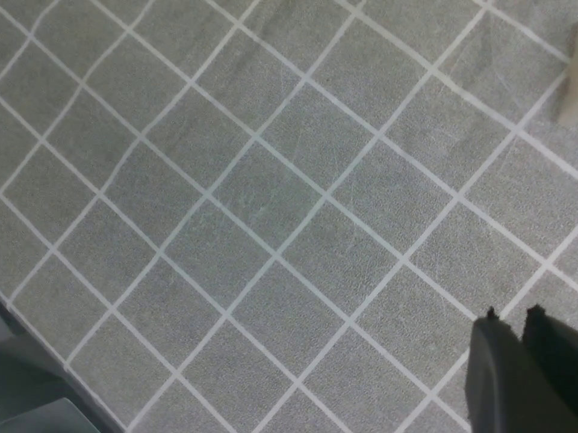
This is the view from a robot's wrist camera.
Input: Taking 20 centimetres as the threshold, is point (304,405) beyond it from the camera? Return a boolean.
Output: True
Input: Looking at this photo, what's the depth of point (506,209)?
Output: About 24.9 centimetres.
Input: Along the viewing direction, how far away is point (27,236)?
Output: About 30.5 centimetres.
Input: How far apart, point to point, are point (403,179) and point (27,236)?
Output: About 20.6 centimetres.
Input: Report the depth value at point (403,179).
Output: About 26.2 centimetres.
